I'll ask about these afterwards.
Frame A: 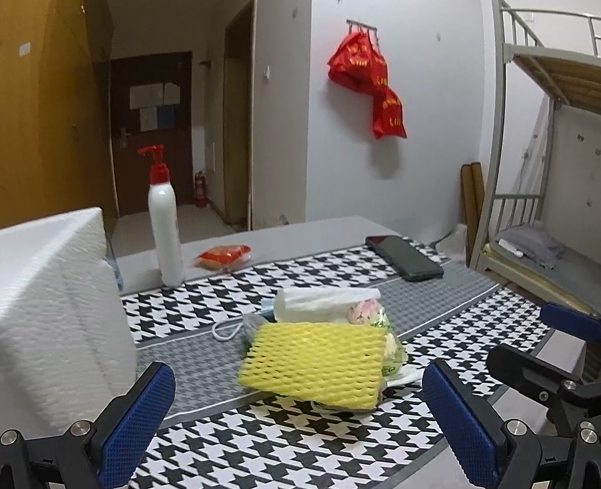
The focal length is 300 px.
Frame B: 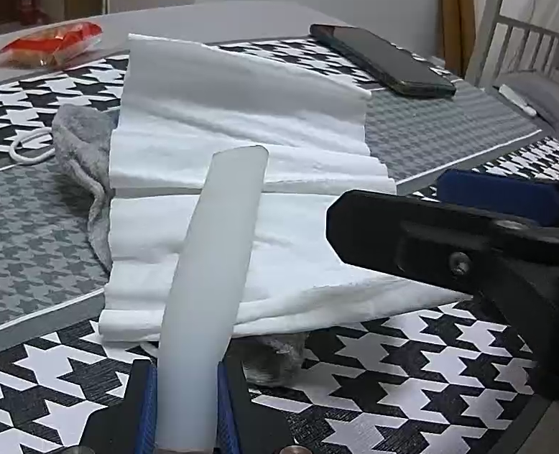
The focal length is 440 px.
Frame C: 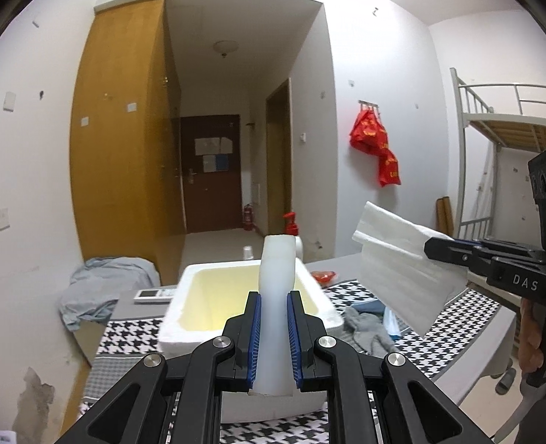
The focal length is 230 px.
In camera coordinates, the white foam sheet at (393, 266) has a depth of nineteen centimetres.
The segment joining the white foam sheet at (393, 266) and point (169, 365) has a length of twenty centimetres.
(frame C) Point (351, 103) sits one hundred forty-five centimetres from the camera.
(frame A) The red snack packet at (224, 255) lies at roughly forty-five centimetres from the camera.
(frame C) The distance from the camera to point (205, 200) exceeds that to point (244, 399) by three hundred sixty-five centimetres.
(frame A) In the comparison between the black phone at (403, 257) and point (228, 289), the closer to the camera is point (228, 289).
